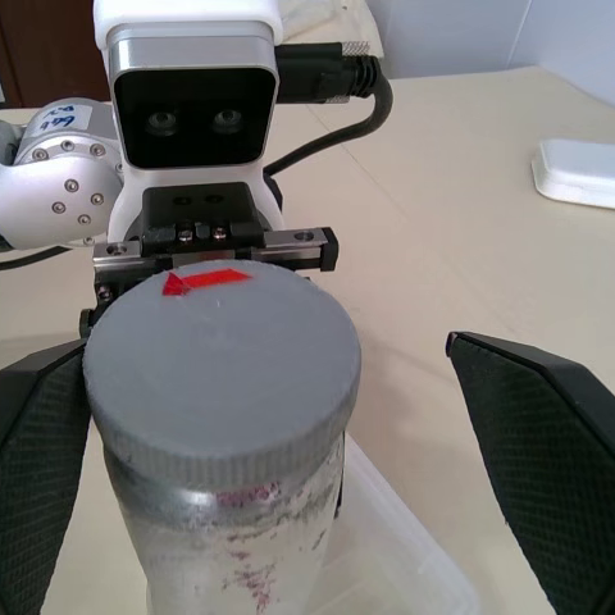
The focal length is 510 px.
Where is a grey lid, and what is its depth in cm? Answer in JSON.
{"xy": [223, 387], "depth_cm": 8.1}
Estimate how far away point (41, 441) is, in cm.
7.0
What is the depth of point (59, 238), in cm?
24.1
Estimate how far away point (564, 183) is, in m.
0.502
